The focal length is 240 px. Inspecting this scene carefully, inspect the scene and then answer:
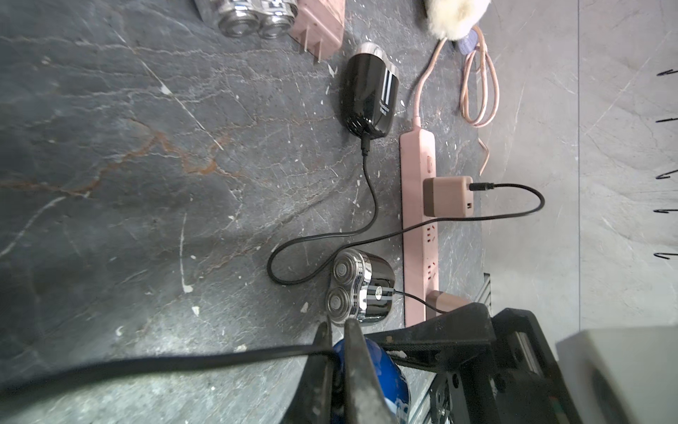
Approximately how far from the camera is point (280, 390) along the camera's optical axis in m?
0.164

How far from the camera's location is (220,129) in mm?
135

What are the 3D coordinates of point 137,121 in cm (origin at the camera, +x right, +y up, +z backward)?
(-9.2, 3.5, -10.9)

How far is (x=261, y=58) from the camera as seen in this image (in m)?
0.155

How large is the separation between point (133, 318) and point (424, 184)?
260 millimetres

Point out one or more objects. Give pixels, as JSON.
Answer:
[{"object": "thin black cable", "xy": [184, 361]}]

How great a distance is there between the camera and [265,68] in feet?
0.515

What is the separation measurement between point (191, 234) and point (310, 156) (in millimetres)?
96

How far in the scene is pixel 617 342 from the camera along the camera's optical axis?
6.9cm

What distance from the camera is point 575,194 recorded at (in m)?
0.520

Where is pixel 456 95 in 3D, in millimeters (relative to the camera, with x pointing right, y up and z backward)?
(228, 192, -453)

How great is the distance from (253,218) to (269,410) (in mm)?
121

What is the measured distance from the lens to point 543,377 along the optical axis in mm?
106

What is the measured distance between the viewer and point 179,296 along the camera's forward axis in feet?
0.395

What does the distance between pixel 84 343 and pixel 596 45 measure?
806mm

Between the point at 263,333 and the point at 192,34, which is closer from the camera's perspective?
the point at 192,34

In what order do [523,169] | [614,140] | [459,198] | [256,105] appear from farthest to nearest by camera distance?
[523,169], [614,140], [459,198], [256,105]

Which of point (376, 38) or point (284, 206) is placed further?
point (376, 38)
